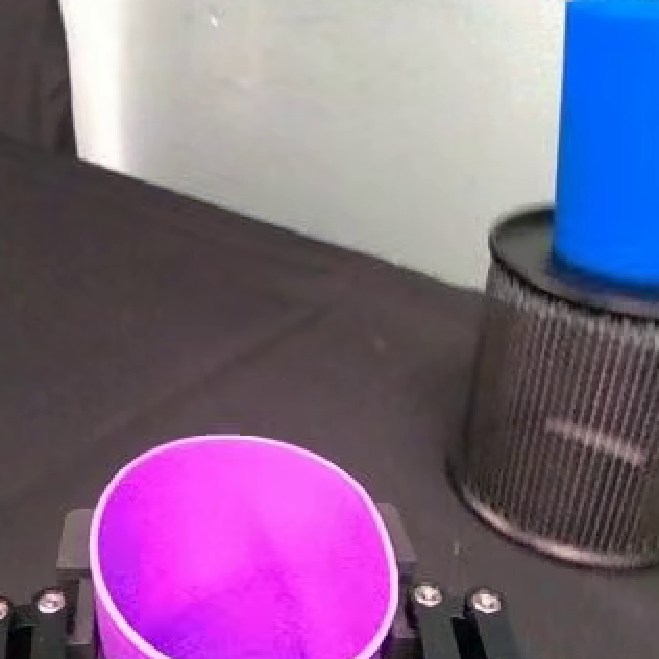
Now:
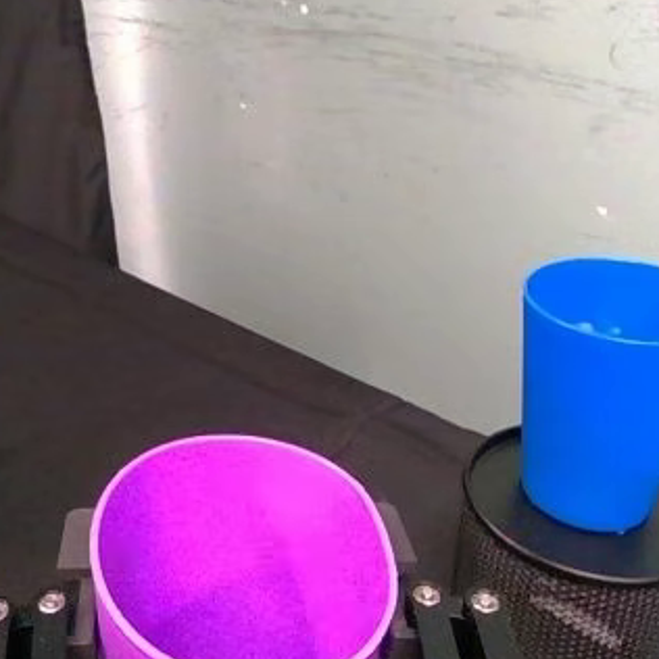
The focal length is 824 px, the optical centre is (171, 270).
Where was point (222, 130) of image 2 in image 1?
[191, 48]
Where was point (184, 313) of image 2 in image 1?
[156, 195]
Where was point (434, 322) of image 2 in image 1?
[410, 239]
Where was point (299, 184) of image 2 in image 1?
[271, 101]
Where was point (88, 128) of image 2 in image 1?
[52, 44]
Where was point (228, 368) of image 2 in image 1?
[205, 237]
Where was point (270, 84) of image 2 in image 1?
out of view
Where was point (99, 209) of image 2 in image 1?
[61, 132]
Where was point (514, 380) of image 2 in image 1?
hidden
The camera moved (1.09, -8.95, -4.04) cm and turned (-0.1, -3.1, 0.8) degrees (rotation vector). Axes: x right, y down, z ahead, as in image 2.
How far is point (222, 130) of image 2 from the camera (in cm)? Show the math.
Match in image 1: (191, 48)
Lens distortion: small
Corrected for the turn = (191, 48) rotated by (0.1, 3.1, -0.8) degrees = (233, 45)
Disparity in y = 45 - 130 = -85 px
Pixels from centre = 45 - 270 = -225 px
Depth = (focal length × move down - pixels from centre × move ahead) / disparity = (824 × (-8.95) - (-225) × (-4.04)) / (-85) = (-7374.8 - 909) / (-85) = -8283.8 / (-85) = 97.5 cm
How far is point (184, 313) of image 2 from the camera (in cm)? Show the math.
Match in image 1: (156, 195)
Lens distortion: small
Corrected for the turn = (156, 195) rotated by (0.1, 3.1, -0.8) degrees = (200, 193)
Disparity in y = 193 - 313 = -120 px
Pixels from centre = 193 - 270 = -77 px
Depth = (focal length × move down - pixels from centre × move ahead) / disparity = (824 × (-8.95) - (-77) × (-4.04)) / (-120) = (-7374.8 - 311.08) / (-120) = -7685.88 / (-120) = 64.0 cm
